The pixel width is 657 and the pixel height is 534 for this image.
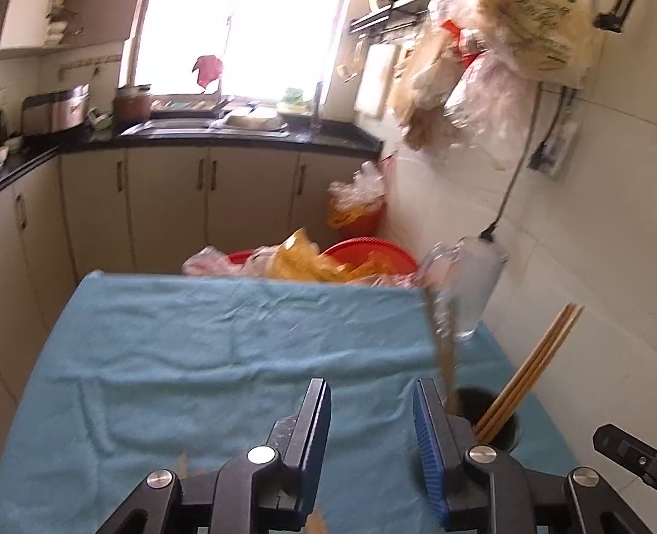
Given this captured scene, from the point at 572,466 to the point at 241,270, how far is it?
82.5 centimetres

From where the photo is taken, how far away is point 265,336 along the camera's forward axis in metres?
0.45

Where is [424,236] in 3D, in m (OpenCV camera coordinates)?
(0.287, -0.094, 1.017)

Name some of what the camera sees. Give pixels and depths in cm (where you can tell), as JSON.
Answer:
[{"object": "blue cloth", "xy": [207, 374], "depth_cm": 37.7}, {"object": "wooden-handled utensil", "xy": [445, 352], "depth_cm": 25.5}, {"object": "dark utensil cup", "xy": [509, 433], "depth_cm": 25.5}, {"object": "black counter", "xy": [219, 142], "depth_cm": 126.6}, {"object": "clear glass jug", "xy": [473, 284]}]

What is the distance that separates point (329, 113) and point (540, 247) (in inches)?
57.73

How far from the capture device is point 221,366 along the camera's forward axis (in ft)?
1.29

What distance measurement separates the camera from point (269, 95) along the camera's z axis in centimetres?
173.5

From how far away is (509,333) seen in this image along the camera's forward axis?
637 millimetres

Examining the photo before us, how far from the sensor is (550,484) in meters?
0.06

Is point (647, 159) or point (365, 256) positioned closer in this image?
point (647, 159)

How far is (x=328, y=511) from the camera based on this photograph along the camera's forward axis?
0.846 feet

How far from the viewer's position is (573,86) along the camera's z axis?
0.43 meters

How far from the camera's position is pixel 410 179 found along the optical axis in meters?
1.12

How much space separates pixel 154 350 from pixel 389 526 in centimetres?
33.9

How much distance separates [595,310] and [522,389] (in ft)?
1.01

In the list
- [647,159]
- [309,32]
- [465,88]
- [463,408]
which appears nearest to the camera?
[463,408]

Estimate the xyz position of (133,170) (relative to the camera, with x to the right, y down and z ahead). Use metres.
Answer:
(-0.816, -0.412, 1.229)

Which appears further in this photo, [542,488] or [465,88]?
[465,88]
